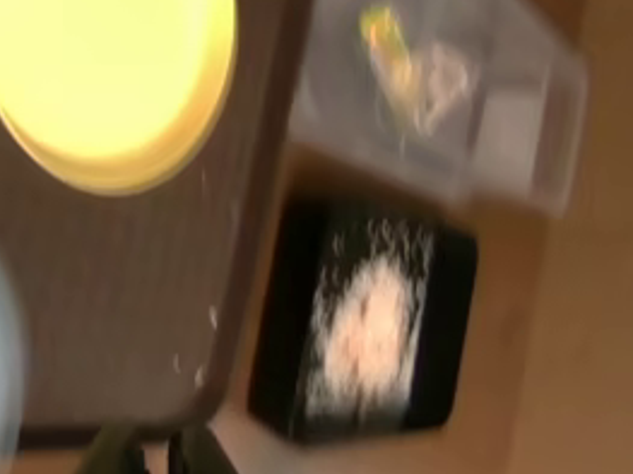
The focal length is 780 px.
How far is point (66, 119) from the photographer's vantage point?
393 millimetres

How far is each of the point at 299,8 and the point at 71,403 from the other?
307 millimetres

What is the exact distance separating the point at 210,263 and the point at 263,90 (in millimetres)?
124

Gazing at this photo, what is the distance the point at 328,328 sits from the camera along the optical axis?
646mm

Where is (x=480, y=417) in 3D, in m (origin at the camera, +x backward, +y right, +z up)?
(-0.962, 0.177, -0.204)

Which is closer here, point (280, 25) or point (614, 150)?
point (280, 25)

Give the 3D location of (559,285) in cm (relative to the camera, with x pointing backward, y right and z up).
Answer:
(-106.9, 29.3, -5.8)

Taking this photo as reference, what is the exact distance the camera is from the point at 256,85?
1.731 feet

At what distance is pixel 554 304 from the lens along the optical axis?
42.15 inches

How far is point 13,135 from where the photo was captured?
0.367 meters

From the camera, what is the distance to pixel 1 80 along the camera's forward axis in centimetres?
35.6

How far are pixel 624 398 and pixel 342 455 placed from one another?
0.460m

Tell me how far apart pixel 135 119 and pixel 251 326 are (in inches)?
7.44

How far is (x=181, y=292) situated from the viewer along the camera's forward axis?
19.39 inches

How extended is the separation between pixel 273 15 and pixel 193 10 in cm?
9.0

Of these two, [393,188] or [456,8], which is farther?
[393,188]

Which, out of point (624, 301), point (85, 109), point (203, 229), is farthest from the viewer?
point (624, 301)

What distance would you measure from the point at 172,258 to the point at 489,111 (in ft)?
1.408

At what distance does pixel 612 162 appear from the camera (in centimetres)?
105.2

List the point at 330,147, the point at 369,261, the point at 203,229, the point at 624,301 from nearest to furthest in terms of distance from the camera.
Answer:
the point at 203,229 < the point at 330,147 < the point at 369,261 < the point at 624,301

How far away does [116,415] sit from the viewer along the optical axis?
1.508ft

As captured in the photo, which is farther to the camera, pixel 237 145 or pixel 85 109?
pixel 237 145

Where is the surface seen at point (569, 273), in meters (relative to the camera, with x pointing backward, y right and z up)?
(-1.066, 0.304, -0.042)
